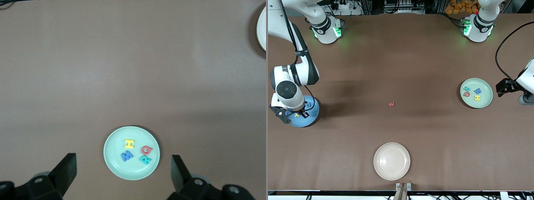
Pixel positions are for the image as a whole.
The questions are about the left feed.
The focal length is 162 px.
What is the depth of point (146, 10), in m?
0.536
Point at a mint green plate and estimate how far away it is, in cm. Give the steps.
Position in the image: (137, 135)
Edges: (103, 152), (159, 152)
Size in the image = 159 - 103 = 56 px
Physical size ≈ 19.9 cm
Distance = focal length · physical size / size in the image = 162 · 19.9 / 56 = 57.6 cm
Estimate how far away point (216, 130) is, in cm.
56.1
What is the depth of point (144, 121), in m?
0.576
